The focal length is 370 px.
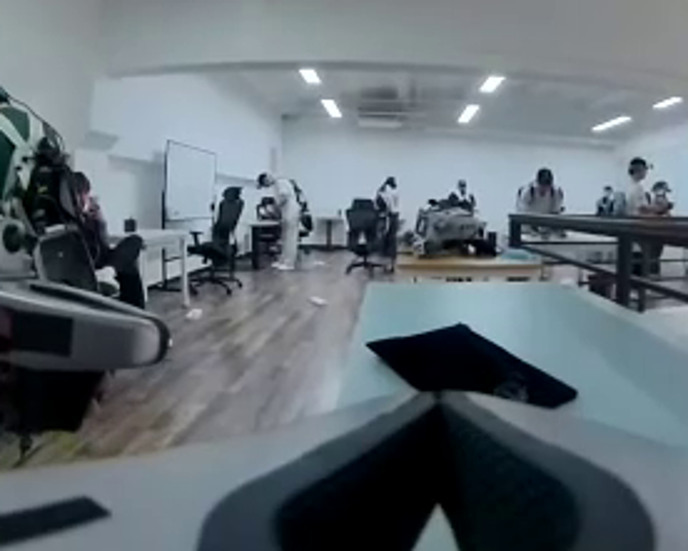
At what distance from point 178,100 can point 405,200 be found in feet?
11.713

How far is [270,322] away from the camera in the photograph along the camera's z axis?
3.593m

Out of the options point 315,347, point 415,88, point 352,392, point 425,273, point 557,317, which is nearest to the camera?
point 352,392

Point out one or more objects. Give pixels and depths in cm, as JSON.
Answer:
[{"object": "bag", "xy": [472, 362], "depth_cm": 69.9}]

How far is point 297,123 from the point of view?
6007mm

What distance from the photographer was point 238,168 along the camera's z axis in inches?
242.28

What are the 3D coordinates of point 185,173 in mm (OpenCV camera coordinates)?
(-1977, -1183, 4543)

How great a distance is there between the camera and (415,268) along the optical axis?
201.7 cm

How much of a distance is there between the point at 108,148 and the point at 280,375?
104.97 inches

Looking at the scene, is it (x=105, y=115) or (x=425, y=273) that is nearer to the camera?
(x=425, y=273)

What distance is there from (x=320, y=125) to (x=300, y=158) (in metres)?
0.627

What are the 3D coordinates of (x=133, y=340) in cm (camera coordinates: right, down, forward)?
(-11.6, 3.8, 20.8)

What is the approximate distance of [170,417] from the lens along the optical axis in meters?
2.004

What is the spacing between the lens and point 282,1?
259.2 cm

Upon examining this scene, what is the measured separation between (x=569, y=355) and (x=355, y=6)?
9.628ft

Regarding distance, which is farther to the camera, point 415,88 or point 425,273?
point 415,88

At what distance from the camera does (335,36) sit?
101.62 inches

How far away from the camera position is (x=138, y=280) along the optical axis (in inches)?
109.52
